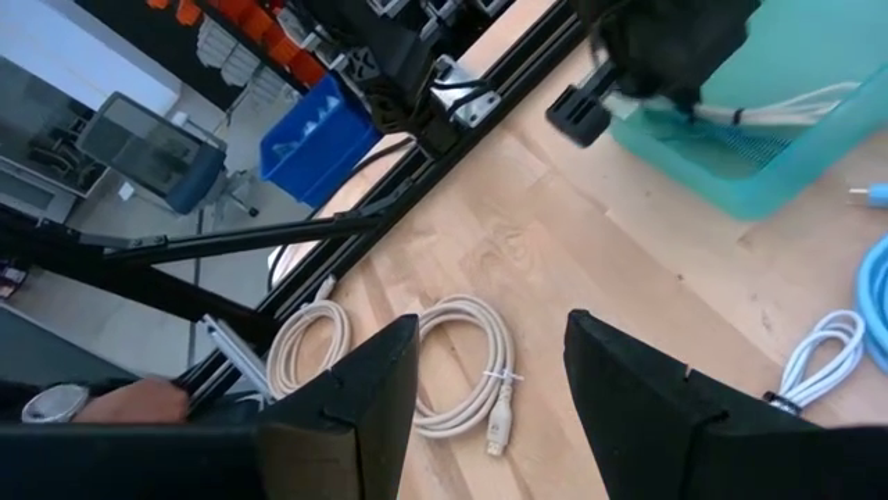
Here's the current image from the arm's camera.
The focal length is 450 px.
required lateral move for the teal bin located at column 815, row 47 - right
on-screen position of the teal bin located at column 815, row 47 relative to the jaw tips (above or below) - above
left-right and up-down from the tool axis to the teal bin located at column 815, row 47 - 28.5 centimetres right / 8.5 centimetres up
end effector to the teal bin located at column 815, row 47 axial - 29.5 centimetres
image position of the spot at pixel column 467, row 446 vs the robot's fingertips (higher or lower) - lower
